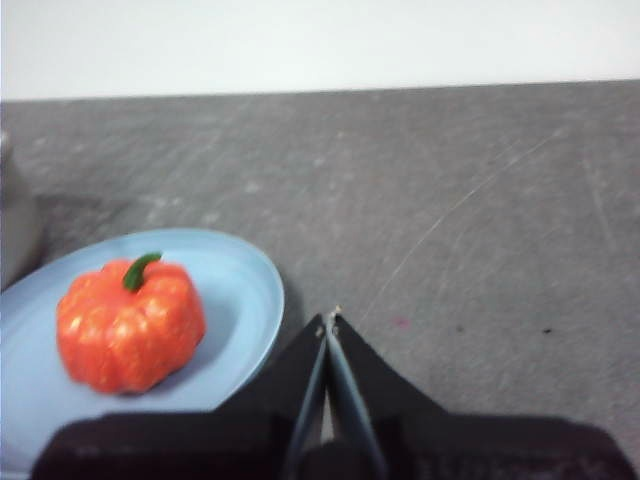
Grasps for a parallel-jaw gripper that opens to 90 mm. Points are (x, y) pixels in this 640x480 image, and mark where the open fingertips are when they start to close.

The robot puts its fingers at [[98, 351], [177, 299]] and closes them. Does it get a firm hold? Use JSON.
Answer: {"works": false, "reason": "too_narrow"}

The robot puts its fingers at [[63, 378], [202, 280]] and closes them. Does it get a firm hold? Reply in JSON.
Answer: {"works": true}

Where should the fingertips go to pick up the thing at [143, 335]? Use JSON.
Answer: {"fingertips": [[46, 358], [206, 288]]}

